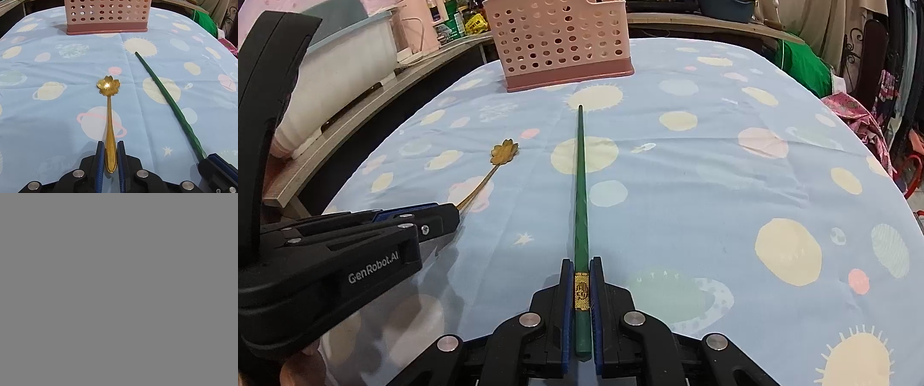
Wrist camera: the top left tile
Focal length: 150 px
1. Depth of the planet-print tablecloth near <37, 107> from the viewer? Measure in millimeters.
155 millimetres.
2. For the spot at <3, 176> and the spot at <12, 56>, whose distance to the camera is larger?
The spot at <12, 56>.
3. Estimate how far from the lens the gold flower-bowl spoon near <109, 119> is. Measure in millimeters.
154 millimetres.
4. Camera-to-spot at <161, 15> range? Measure in millimeters.
455 millimetres.
5. depth of the spot at <96, 32>
Measure in millimeters.
290 millimetres.
